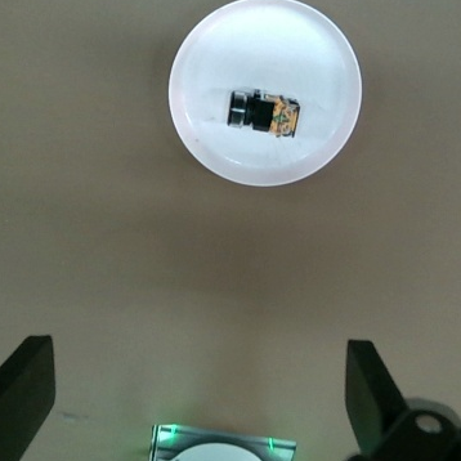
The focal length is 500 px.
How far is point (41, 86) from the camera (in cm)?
50.0
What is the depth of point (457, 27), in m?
0.468
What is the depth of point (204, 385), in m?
0.627
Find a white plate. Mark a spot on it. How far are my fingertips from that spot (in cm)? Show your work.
Where the fingertips would meet: pixel (204, 352), depth ~ 16.4 cm
White plate: pixel (273, 45), depth ~ 47.6 cm
Ahead = object depth - fingertip depth = 47.6 - 16.4 = 31.2 cm
Right of the fingertips ~ 4.5 cm
Down from the fingertips ~ -17.9 cm
Straight-line distance = sqrt(ahead**2 + right**2 + down**2) = sqrt(31.2**2 + 4.5**2 + (-17.9)**2) = 36.3 cm
